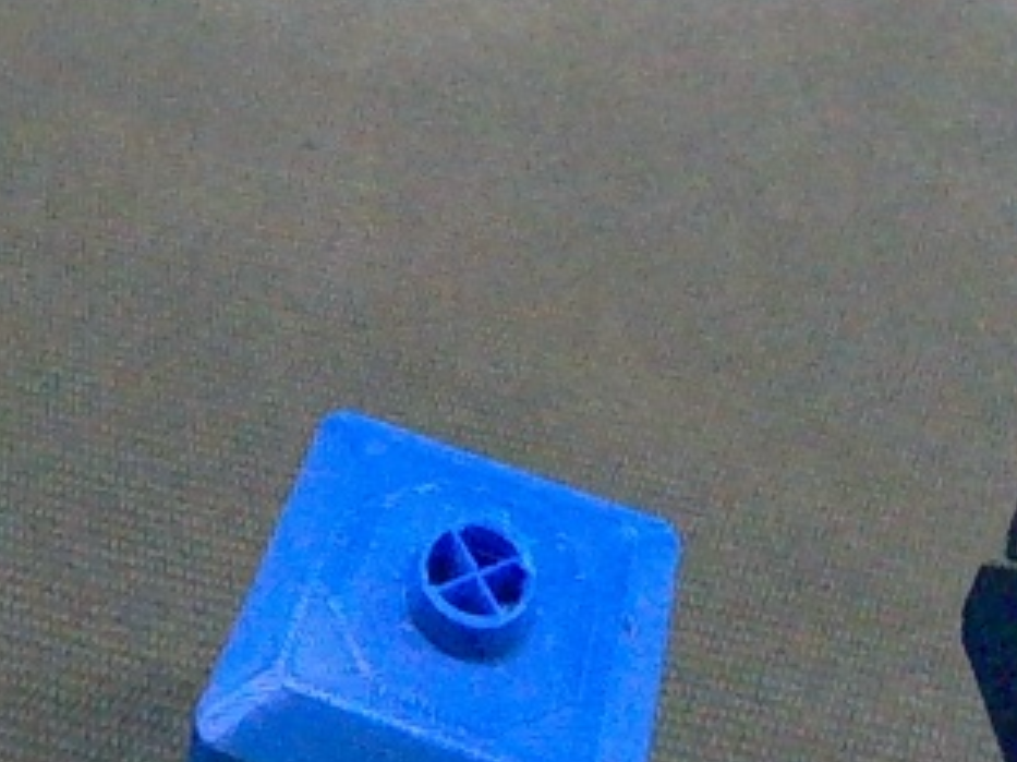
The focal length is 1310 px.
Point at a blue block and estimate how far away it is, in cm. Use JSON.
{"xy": [423, 717], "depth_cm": 12.8}
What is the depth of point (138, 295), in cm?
27.1
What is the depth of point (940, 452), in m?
0.269
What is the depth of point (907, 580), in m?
0.243
